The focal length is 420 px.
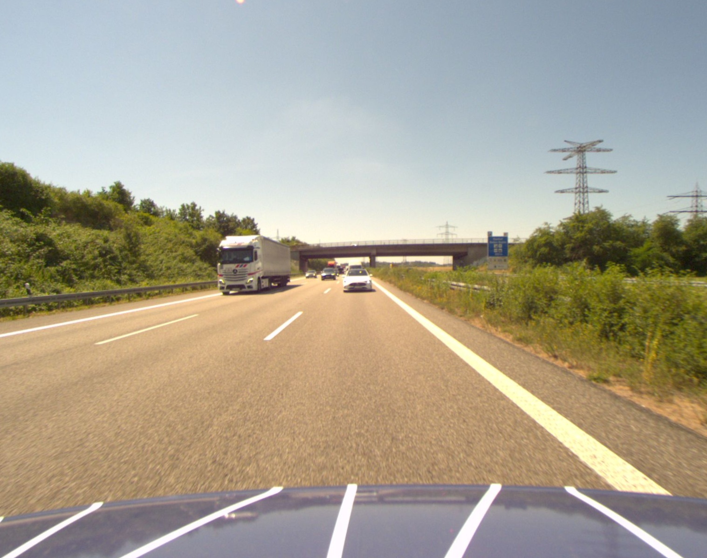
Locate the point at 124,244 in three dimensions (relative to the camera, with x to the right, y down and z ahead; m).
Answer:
(-17.42, -2.65, 32.17)

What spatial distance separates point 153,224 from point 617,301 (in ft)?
185

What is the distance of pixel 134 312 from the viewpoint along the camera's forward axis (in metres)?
18.4

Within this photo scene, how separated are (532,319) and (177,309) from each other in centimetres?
1526

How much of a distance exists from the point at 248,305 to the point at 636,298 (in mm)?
15853

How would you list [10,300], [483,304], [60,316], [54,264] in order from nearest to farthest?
[483,304] → [60,316] → [10,300] → [54,264]

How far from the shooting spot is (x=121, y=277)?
3005cm

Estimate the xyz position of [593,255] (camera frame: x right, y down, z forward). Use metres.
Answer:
(43.34, -4.35, 76.91)

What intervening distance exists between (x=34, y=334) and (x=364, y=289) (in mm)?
19740

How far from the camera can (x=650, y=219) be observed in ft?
261

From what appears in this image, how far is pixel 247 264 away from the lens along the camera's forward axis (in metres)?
27.8

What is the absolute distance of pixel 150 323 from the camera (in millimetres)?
13822

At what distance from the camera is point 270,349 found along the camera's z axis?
29.2 ft

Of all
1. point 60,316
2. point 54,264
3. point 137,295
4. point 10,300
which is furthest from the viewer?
point 137,295

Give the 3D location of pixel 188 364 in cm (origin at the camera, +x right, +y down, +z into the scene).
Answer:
(-298, 154, 770)

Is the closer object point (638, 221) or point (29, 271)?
point (29, 271)

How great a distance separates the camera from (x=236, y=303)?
20970 mm

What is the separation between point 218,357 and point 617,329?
7.00m

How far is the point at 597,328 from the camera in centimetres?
713

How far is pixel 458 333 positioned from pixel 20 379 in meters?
8.59

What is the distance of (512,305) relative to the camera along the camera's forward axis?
11.0m

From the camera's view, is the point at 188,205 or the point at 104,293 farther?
the point at 188,205

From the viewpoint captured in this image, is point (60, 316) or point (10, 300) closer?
point (60, 316)
